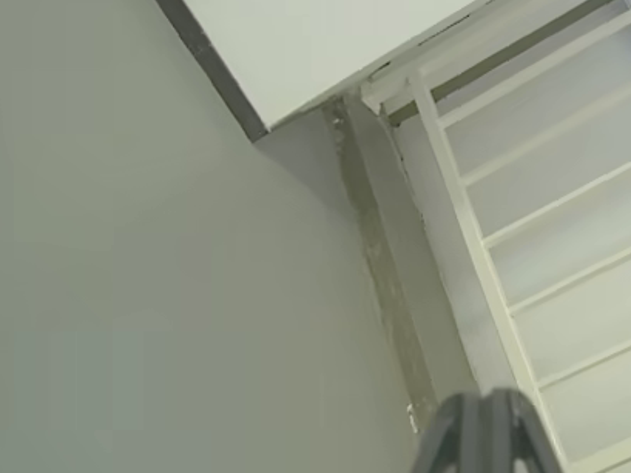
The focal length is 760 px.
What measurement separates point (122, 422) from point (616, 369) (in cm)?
88.1

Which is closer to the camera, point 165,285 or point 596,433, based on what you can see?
point 165,285

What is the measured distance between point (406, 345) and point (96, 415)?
69.5 cm

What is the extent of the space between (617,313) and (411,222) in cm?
49.2

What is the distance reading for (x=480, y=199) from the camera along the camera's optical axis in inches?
62.68

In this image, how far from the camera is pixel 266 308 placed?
3.910 feet

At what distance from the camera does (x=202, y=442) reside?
0.936 meters

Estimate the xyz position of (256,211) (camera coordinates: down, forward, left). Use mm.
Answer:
(-37, 1333, 94)

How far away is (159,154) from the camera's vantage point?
1.188 meters

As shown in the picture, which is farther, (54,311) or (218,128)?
(218,128)

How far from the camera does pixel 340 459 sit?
1.145 meters

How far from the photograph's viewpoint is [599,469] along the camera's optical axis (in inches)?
49.25

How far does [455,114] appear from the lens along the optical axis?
1.657 metres

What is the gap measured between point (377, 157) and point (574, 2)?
54.6cm

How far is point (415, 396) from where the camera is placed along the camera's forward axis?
1.365 meters

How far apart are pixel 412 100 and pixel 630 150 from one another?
20.80 inches

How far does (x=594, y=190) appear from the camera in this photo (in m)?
1.443

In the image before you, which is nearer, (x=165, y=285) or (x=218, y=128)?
(x=165, y=285)

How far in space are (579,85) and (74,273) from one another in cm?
110.2

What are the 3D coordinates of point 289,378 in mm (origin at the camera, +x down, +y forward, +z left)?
(213, 1147, 37)

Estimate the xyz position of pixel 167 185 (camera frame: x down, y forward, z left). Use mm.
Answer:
(-68, 1161, 203)
